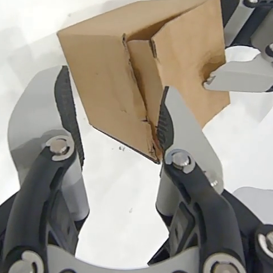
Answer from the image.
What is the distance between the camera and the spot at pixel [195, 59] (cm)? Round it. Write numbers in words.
Sixteen centimetres.
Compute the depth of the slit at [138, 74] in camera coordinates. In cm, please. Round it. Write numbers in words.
Fourteen centimetres.
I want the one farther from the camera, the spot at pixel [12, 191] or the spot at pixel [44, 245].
The spot at pixel [12, 191].
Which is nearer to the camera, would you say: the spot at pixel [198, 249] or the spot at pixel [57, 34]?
The spot at pixel [198, 249].
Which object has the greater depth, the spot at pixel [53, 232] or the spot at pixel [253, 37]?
The spot at pixel [253, 37].
